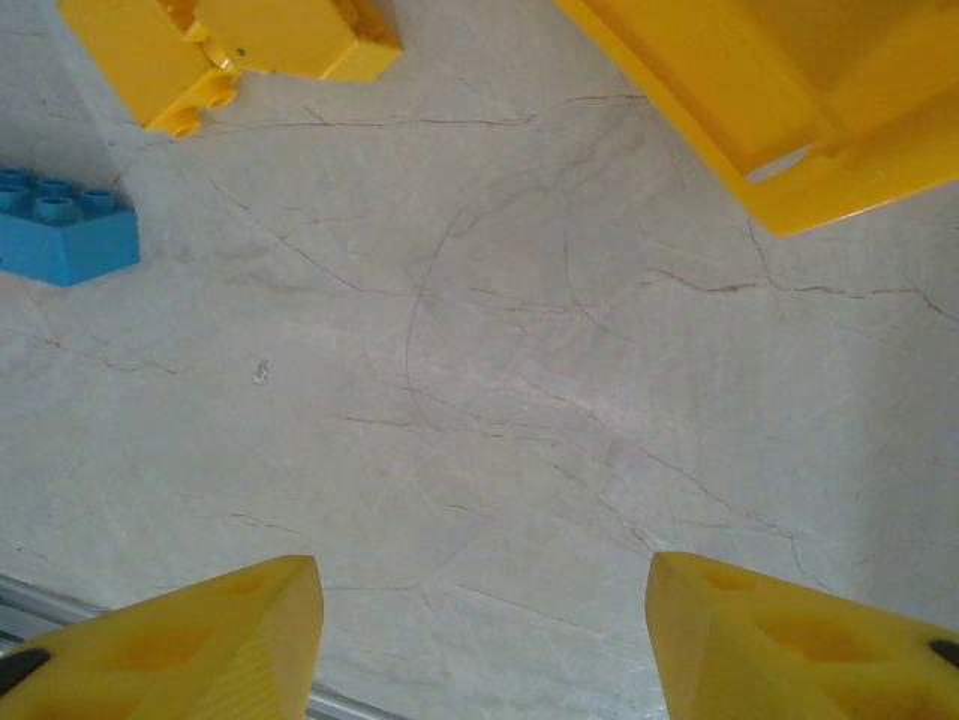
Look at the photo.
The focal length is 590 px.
Viewed in portrait after an anticlockwise quarter-turn, does the blue lego seen at (60,225) lie toward the bottom or top? -> Bottom
If you cropped inward from the right edge of this photo, which would be cut off first, the yellow lego seen at (225,53) or the blue lego seen at (60,225)? -> The yellow lego
Suppose a fan blew on the yellow-orange container seen at (779,90) from the side that faces away from the centre of the picture. Which way would it get pushed, right or left? -> Left
